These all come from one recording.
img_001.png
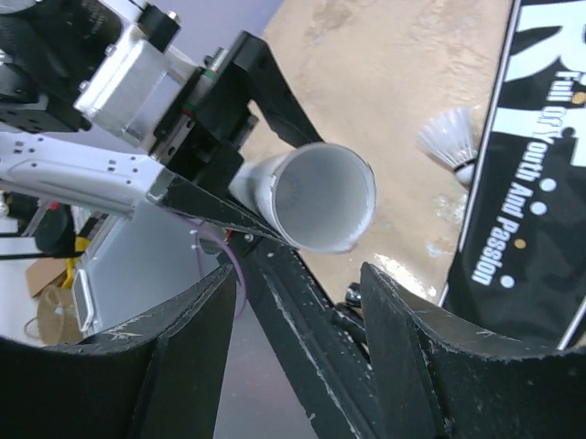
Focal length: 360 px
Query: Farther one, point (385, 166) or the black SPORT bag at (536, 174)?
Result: point (385, 166)
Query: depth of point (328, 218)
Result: 22.8 cm
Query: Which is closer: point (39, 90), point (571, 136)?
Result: point (39, 90)
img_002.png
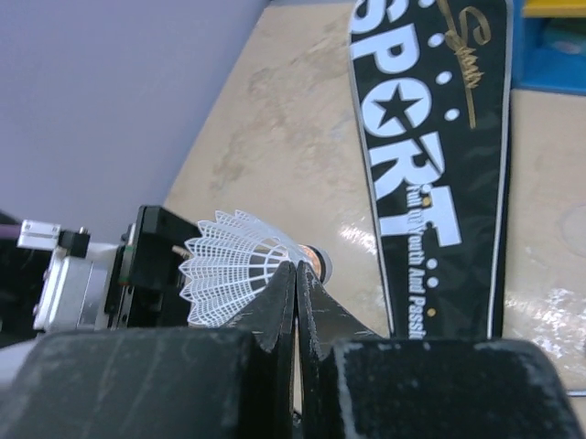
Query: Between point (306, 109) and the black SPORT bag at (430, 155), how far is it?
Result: 27.0 cm
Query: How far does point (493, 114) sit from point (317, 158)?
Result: 27.7 cm
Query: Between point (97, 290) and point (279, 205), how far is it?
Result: 44.7 cm
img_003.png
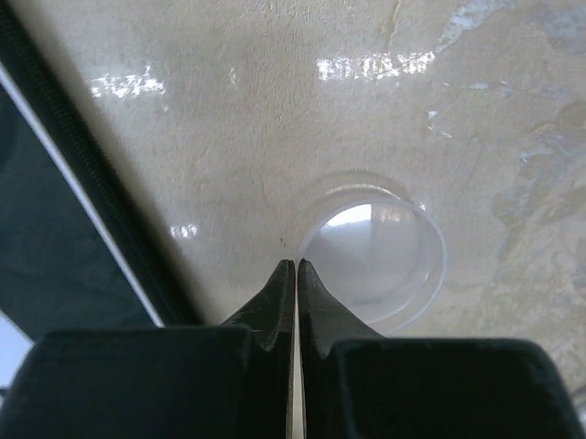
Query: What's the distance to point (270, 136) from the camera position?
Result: 14.3 cm
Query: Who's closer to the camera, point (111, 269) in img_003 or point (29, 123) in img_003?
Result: point (29, 123) in img_003
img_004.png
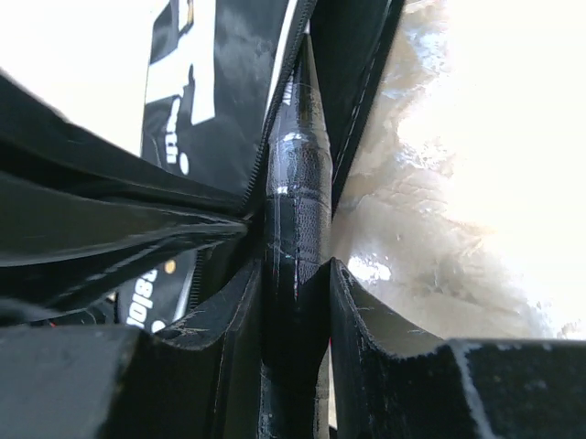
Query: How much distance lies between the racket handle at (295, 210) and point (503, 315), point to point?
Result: 12.8 cm
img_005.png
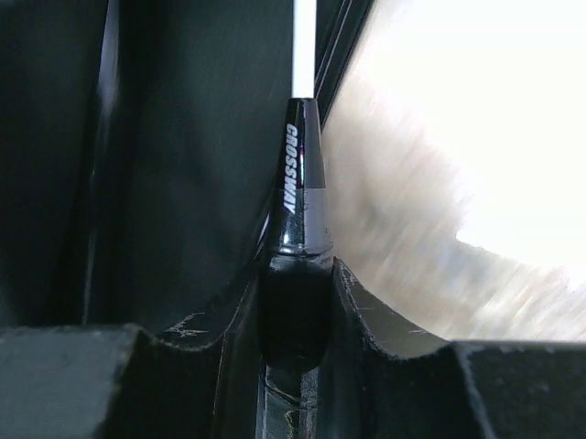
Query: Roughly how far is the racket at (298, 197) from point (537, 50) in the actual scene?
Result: 9.0 cm
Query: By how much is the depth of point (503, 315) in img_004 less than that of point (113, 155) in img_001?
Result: 29.7 cm
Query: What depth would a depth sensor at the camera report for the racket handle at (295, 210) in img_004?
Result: 13.1 cm
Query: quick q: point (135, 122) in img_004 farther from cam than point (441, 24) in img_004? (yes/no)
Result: yes
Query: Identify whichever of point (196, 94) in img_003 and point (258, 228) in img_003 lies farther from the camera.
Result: point (258, 228) in img_003
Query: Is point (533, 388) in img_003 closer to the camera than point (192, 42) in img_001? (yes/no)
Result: yes
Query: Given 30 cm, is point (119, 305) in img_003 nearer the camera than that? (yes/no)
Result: yes
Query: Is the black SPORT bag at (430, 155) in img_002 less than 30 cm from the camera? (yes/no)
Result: no
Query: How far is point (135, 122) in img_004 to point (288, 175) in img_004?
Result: 24.1 cm
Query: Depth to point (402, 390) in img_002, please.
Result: 3.0 cm
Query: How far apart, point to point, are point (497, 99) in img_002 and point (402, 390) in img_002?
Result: 55.5 cm
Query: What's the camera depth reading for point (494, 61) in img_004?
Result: 18.2 cm
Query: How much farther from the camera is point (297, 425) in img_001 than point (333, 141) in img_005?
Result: 31.8 cm
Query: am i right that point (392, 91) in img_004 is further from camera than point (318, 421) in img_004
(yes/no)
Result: yes
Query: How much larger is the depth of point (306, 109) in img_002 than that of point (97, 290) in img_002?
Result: 47.4 cm
